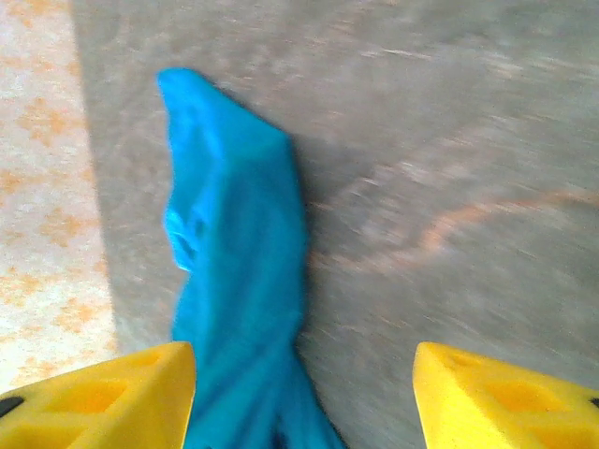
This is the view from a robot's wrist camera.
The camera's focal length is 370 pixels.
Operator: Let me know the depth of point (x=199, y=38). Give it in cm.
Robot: Around 24.0 cm.
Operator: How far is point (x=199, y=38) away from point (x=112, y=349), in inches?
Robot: About 21.7 in, straight-line.
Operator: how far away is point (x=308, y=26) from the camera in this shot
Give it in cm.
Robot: Looks like 17.5 cm.
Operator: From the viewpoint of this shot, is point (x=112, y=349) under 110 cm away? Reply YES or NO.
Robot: YES
